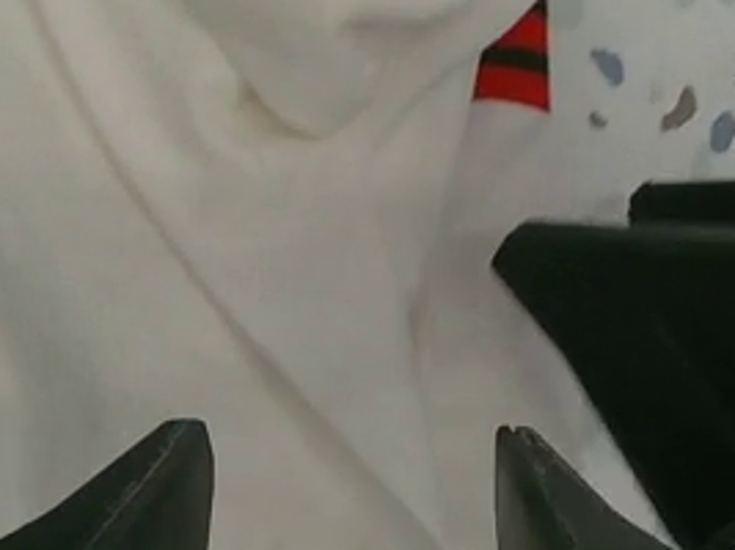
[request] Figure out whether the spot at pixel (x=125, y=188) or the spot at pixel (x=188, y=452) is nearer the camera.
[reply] The spot at pixel (x=188, y=452)
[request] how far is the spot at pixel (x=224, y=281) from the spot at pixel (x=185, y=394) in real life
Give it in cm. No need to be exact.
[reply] Around 3 centimeters
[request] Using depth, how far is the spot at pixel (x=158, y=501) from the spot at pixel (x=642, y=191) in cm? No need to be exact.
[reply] Around 19 centimeters
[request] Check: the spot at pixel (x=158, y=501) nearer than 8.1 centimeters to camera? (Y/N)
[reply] N
